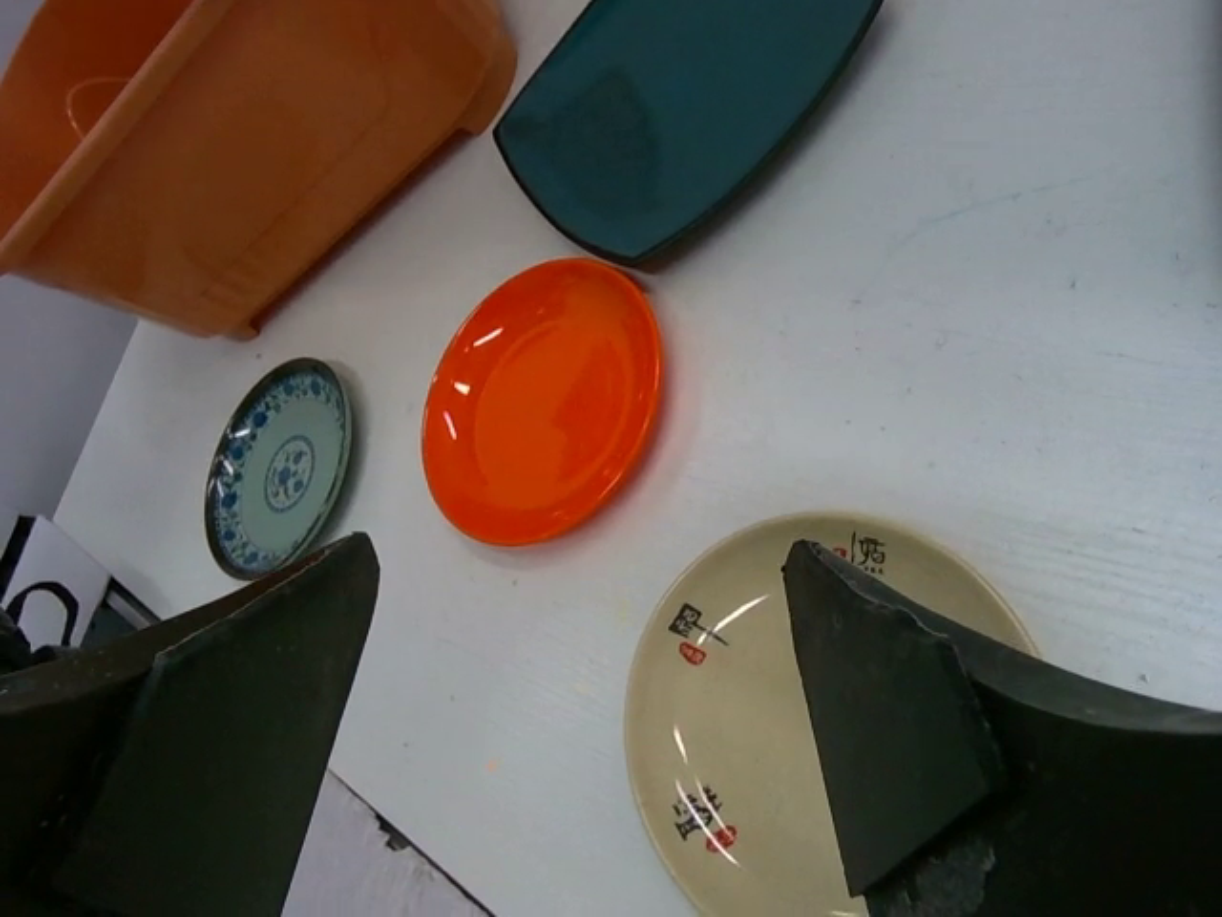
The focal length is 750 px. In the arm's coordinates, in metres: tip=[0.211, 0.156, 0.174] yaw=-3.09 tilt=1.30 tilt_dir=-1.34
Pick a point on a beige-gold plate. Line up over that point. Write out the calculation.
Beige-gold plate: at (722, 759)
Spot straight below the gripper: (837, 645)
Error right in the picture ≈ -0.046 m
Error up in the picture ≈ -0.040 m
Picture right, in the arm's axes = (cos(yaw), sin(yaw)) = (cos(-3.09), sin(-3.09)) = (-0.999, -0.052)
Picture up, in the arm's axes = (-sin(yaw), cos(yaw)) = (0.052, -0.999)
Move = error right × picture right + error up × picture up = -0.046 × (-0.999, -0.052) + (-0.040) × (0.052, -0.999) = (0.044, 0.042) m
New position = tip + move = (0.211, 0.156) + (0.044, 0.042) = (0.255, 0.198) m
Length of the move = √(0.044² + 0.042²) = 0.061 m
Already lined up (within 0.02 m)? 0.061 ≥ 0.02, so no
